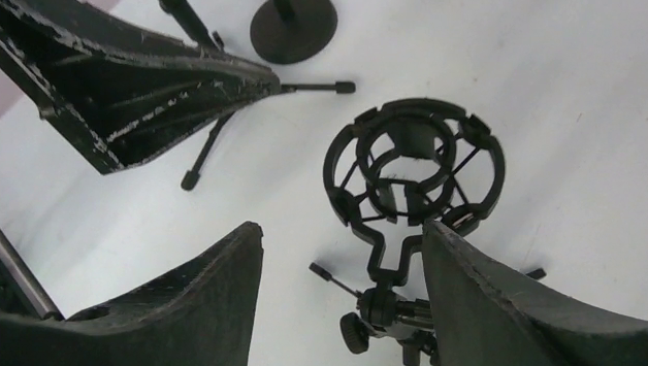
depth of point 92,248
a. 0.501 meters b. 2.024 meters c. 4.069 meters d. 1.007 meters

a

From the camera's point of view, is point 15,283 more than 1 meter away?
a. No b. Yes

a

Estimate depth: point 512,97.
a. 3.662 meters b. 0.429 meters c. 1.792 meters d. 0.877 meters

b

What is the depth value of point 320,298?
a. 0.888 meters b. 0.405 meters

b

